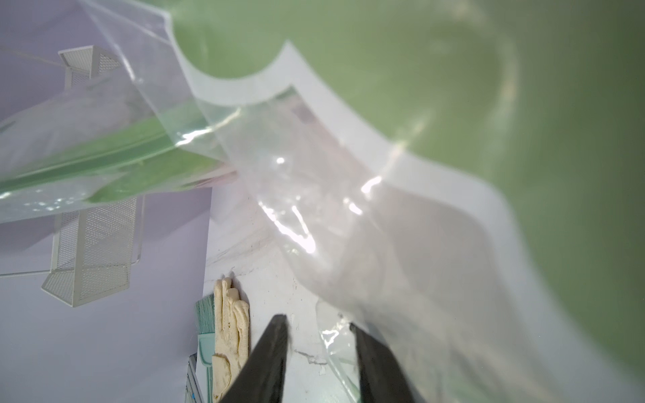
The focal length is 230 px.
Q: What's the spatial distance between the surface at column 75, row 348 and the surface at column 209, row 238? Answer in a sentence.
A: From the surface at column 75, row 348 to the surface at column 209, row 238 it is 0.296 metres.
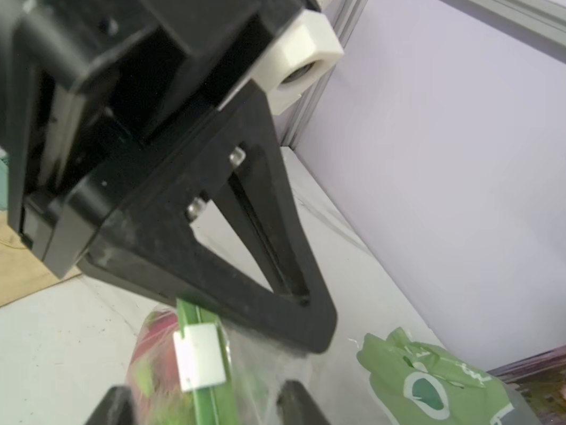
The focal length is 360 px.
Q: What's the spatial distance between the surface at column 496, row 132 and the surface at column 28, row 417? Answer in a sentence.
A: From the surface at column 496, row 132 to the surface at column 28, row 417 it is 0.654 metres.
